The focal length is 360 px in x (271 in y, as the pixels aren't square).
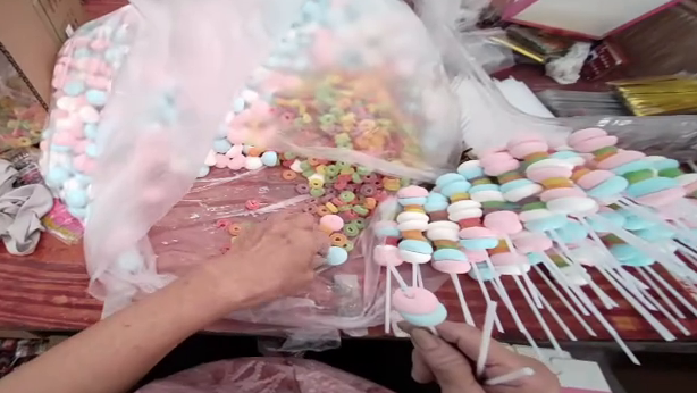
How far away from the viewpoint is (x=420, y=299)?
0.270m

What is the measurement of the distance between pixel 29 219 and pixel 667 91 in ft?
2.616

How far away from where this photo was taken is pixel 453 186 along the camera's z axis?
42.4 centimetres

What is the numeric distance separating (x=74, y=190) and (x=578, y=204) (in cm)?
46.6

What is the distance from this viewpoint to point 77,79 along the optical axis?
0.328 m

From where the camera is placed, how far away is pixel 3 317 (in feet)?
0.879

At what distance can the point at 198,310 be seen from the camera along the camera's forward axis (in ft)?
0.822

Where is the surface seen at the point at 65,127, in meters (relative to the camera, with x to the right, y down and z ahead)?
(-0.304, -0.100, 0.313)

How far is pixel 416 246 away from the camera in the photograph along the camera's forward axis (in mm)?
397

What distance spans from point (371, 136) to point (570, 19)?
1.405 ft

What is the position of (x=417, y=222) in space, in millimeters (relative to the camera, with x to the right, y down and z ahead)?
(61, 33, 410)

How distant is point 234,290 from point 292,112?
0.931 ft

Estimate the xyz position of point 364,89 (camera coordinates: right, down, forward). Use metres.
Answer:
(0.016, -0.172, 0.456)

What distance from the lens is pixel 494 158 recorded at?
413mm

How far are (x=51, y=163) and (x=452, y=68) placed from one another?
0.516 metres

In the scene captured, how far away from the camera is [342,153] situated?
1.345 feet

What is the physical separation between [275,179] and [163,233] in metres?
0.159

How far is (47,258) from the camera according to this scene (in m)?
0.302
